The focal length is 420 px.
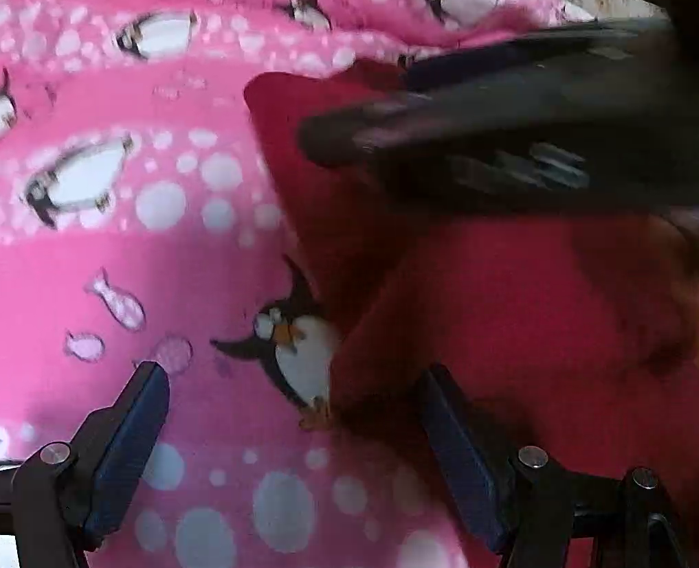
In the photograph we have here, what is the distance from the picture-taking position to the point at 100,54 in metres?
0.204

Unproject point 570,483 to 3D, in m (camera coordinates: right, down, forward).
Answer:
(0.044, 0.039, 0.068)

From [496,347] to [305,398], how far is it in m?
0.062

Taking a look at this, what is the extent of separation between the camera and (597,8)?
0.294m

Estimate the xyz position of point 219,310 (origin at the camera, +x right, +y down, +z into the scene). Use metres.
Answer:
(-0.042, 0.009, 0.133)

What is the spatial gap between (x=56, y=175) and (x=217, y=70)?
0.370 feet

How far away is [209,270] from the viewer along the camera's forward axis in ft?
0.456

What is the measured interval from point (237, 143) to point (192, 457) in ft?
0.436

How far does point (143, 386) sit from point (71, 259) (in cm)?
6.6

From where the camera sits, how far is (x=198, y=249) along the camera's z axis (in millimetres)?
142

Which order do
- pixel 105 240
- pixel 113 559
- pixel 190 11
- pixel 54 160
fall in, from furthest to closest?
pixel 190 11 > pixel 54 160 > pixel 105 240 > pixel 113 559

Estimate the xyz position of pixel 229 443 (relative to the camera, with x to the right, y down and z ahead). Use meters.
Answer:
(-0.033, 0.046, 0.112)

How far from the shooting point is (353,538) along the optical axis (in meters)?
0.106

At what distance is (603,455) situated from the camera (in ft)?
0.378

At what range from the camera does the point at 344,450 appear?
0.119 meters

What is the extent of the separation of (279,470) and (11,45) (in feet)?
0.923

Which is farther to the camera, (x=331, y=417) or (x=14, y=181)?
(x=14, y=181)

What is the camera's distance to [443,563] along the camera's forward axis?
0.351 feet

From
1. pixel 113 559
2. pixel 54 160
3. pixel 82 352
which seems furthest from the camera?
pixel 54 160

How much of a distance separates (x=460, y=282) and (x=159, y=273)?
100 mm

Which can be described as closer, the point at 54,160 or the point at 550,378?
the point at 550,378

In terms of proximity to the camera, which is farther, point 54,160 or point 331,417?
point 54,160

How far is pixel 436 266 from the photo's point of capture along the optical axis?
0.445 feet
